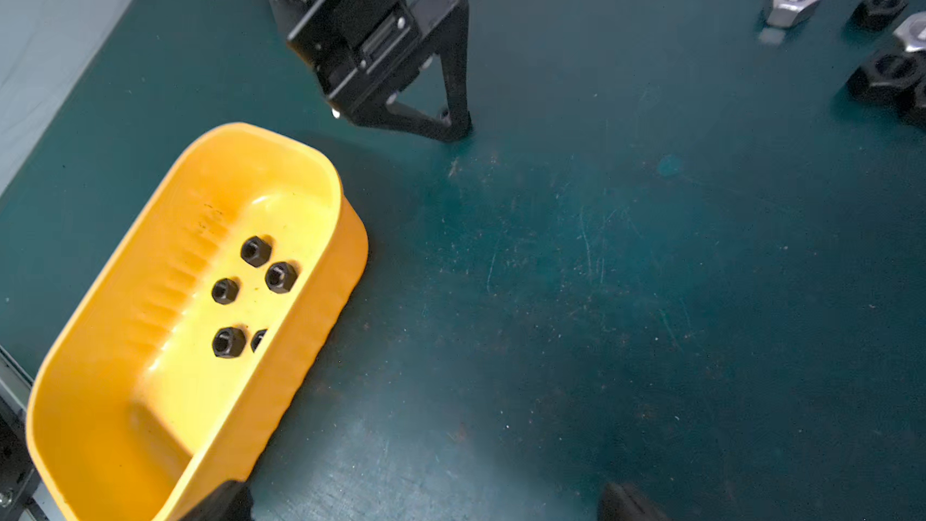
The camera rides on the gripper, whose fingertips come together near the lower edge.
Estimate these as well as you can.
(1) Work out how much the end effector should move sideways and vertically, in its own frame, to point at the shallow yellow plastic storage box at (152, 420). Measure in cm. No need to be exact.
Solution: Left: 21 centimeters, down: 12 centimeters.
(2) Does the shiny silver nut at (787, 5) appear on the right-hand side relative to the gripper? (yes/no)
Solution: Yes.
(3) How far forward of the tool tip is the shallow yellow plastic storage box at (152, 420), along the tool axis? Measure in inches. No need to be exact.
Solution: 6 inches.
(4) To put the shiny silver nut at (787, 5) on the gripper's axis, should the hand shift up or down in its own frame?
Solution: Up.
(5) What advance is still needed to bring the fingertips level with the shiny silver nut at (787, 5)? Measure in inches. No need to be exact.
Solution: 9 inches.
